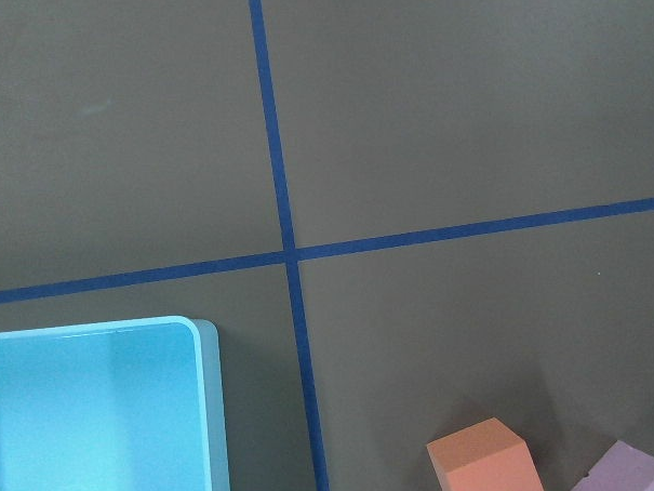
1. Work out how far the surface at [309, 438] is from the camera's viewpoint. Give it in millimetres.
Estimated at 404 millimetres.
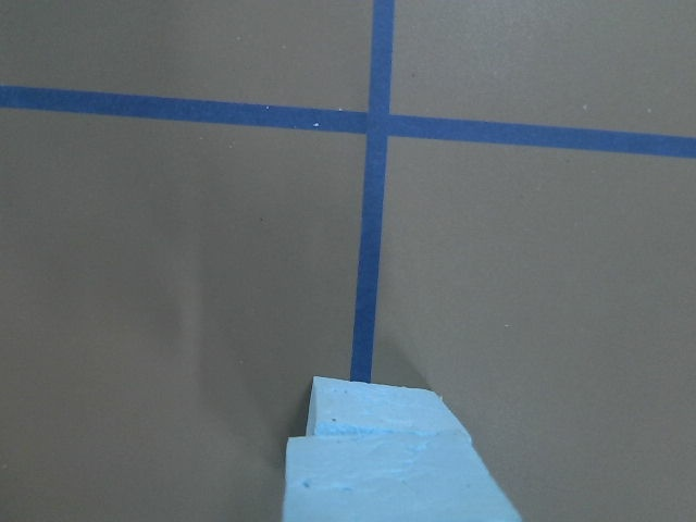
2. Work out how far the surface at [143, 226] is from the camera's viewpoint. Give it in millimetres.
Estimated at 235 millimetres.
